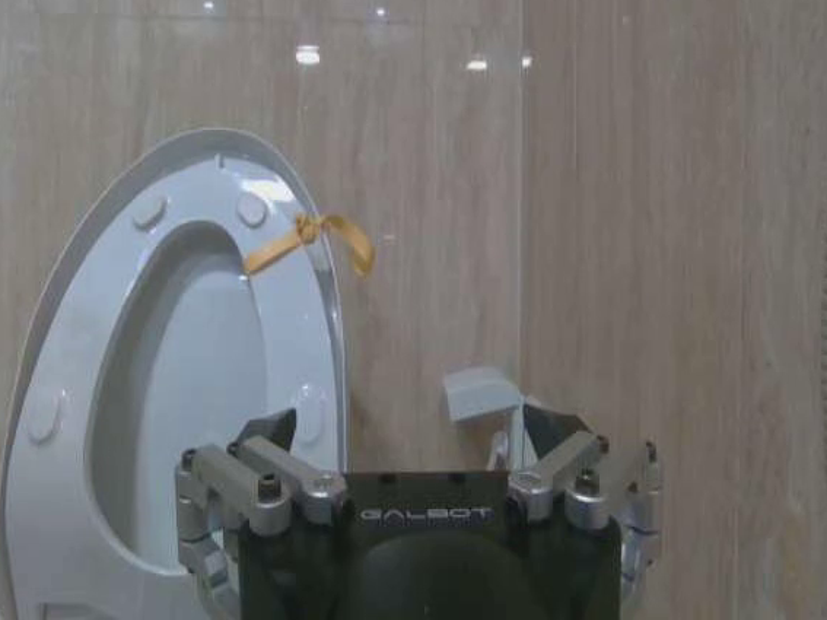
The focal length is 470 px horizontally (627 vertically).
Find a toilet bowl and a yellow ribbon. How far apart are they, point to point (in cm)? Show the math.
Toilet bowl: at (158, 349), depth ≈ 60.0 cm
Yellow ribbon: at (307, 232), depth ≈ 57.1 cm
Offset in the image plane ≈ 22.4 cm
Depth offset = 60.0 - 57.1 = 2.9 cm
Distance = √(offset in the image plane² + depth offset²) = √(22.4² + 2.9²) = 22.6 cm
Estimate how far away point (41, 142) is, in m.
0.844
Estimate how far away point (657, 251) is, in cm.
40.8
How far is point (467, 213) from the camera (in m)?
0.844
